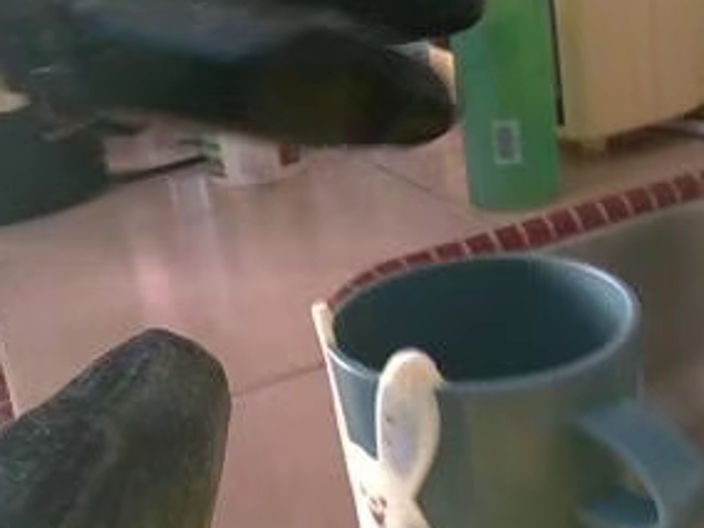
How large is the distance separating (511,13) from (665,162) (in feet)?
0.535

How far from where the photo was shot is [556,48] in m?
0.636

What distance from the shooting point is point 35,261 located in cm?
68.4

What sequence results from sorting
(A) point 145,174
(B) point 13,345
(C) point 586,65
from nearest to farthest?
(B) point 13,345, (C) point 586,65, (A) point 145,174

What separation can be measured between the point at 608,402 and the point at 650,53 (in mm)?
496

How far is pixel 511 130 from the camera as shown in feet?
1.961

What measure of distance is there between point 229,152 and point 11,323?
0.747 feet

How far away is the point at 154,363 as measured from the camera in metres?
0.091

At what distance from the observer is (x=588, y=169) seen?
665 millimetres

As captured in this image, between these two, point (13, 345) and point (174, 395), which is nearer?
point (174, 395)

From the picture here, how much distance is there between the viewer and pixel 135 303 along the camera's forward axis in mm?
578

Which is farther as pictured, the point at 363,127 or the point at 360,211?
the point at 360,211

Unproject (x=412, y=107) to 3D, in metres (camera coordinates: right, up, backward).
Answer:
(0.014, 0.033, -0.217)

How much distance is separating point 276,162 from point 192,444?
67.3cm

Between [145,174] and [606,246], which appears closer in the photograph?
[606,246]

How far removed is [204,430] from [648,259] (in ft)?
1.837

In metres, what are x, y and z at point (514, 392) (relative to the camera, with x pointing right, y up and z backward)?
(0.036, -0.029, -0.218)

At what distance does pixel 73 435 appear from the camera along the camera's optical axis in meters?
0.075

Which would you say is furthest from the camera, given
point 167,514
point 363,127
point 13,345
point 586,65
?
point 586,65

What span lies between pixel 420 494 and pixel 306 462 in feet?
0.499

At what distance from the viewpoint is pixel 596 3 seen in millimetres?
638

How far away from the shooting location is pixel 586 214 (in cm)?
60.5

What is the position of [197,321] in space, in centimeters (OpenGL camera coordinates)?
(-8.0, -3.1, -53.8)
